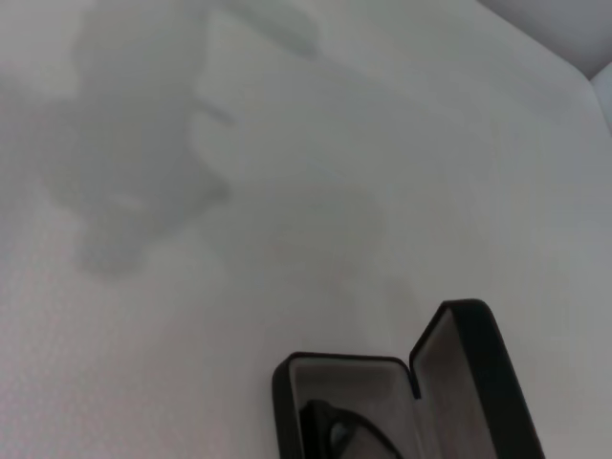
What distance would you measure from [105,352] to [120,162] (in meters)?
0.094

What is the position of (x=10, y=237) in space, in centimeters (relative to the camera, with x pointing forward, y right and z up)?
(23.1, -12.0, -0.3)

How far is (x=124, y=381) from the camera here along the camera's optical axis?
8.99 inches

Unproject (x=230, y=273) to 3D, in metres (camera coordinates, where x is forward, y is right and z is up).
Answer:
(0.280, -0.039, -0.020)

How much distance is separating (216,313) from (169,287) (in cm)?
2.4

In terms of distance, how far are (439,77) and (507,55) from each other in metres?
0.162

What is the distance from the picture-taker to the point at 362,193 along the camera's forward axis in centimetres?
36.6

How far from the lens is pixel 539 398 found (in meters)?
0.359

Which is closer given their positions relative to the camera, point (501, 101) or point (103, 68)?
point (103, 68)

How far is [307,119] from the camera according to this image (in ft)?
1.226

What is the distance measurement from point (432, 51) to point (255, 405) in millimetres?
390

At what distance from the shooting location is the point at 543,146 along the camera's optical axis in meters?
0.553

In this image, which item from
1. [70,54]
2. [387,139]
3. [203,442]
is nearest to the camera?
[203,442]

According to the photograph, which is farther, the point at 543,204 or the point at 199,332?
the point at 543,204

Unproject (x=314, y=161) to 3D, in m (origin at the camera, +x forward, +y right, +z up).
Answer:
(0.356, 0.001, 0.043)

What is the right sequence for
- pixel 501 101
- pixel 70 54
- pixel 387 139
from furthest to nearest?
pixel 501 101 > pixel 387 139 > pixel 70 54

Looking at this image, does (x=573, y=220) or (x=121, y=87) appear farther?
(x=573, y=220)

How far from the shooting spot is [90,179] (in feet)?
0.866

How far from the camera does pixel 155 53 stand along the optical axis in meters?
0.328

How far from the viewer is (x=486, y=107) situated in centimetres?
53.0

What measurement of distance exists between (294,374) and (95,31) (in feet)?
0.680

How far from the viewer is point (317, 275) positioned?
0.310 meters

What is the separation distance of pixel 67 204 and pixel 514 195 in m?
0.351
